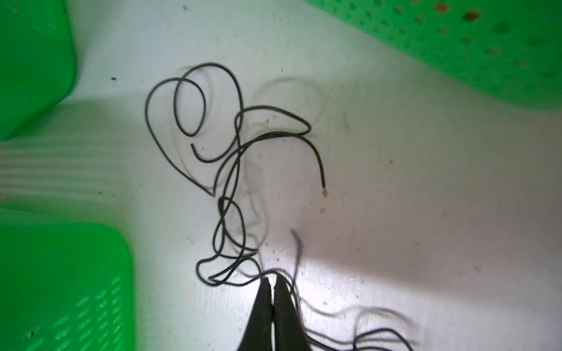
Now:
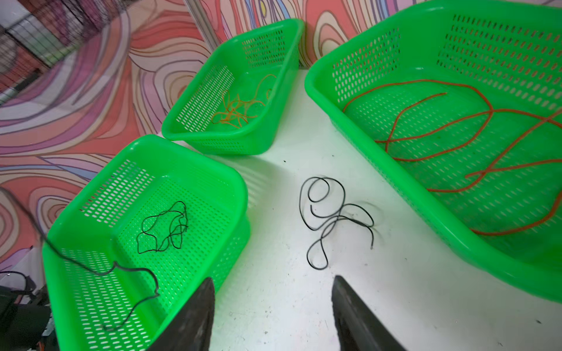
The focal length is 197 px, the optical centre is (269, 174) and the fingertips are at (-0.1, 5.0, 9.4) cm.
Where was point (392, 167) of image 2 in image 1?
out of view
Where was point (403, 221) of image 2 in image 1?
[366, 80]
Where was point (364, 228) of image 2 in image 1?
[294, 140]
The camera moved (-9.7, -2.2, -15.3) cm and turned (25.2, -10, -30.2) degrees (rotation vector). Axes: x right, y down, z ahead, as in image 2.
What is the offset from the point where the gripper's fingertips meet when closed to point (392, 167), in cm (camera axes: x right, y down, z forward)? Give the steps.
Match in image 1: out of view, so can't triangulate
Depth by eye ≈ 19.6 cm
Right of the camera = (x - centre x) · depth / focal length = (392 - 269) · 19.6 / 197 = 12.2 cm
Down from the camera = (y - centre y) · depth / focal length = (167 - 174) · 19.6 / 197 = -0.7 cm
From the fingertips = (right, down, depth) - fingertips = (12.2, -0.7, 19.6) - (-0.1, 5.0, 9.4) = (12.3, -5.7, 10.2) cm
Between the fingers? no
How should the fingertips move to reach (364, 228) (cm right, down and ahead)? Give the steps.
Match in image 1: (294, 140)
Lens distortion: small
Corrected for the turn = (294, 140) rotated by (-25.2, 10, 30.2) degrees = (322, 253)
Shift in x = 322 - 364 = -42 px
Pixels from centre = 322 - 269 = 53 px
Depth = (focal length · move right - pixels from centre · move ahead) / shift = (197 · (-9.7) - 53 · (-15.3)) / (-42) = (-1910.9 - (-810.9)) / (-42) = -1100 / (-42) = 26.2 cm
Right of the camera ≈ 12.6 cm
Down from the camera ≈ 6.7 cm
From the fingertips = (right, down, depth) - fingertips = (12.6, 6.7, 26.2) - (-0.1, 5.0, 9.4) = (12.7, 1.7, 16.8) cm
Between the fingers? no
